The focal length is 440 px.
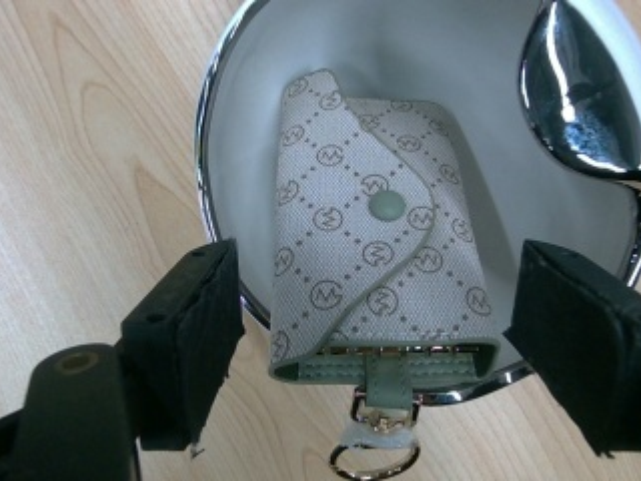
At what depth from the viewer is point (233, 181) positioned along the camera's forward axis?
0.14 metres

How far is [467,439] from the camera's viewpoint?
8.51 inches

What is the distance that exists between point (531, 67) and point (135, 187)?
168mm

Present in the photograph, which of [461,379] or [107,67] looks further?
[107,67]

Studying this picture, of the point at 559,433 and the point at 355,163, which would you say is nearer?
the point at 355,163

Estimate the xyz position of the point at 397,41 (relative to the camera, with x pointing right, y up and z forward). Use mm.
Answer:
(29, 74, 160)

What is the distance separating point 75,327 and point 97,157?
7.7cm

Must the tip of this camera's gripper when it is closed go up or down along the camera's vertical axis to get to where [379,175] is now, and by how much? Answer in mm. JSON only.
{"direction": "up", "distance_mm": 24}

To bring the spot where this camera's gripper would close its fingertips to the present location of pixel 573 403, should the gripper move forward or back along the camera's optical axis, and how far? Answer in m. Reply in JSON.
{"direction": "back", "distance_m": 0.037}

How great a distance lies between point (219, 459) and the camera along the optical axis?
207 mm

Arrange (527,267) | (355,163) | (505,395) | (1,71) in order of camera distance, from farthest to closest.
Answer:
(505,395) > (1,71) > (355,163) > (527,267)

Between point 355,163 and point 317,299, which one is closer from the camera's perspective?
point 317,299

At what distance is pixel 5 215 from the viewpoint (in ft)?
0.64

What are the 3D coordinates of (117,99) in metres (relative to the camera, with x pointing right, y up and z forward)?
(-0.090, 0.063, 0.197)

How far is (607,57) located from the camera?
9.1cm

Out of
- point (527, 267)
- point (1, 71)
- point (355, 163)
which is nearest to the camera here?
point (527, 267)

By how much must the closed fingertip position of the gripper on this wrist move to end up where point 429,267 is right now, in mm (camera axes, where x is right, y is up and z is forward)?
(12, 0, -10)

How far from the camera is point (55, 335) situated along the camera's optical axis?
0.20 meters

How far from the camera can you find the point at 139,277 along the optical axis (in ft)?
0.66

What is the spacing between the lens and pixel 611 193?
107 millimetres

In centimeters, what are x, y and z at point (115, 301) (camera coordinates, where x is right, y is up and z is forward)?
(-9.2, -2.8, 20.1)

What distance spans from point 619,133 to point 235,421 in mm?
191

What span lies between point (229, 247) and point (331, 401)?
0.14 m

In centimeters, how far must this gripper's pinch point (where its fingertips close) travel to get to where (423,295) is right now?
1.9

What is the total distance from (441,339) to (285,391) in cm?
13.4

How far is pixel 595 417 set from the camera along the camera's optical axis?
0.227 ft

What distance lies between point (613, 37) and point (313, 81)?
0.09 metres
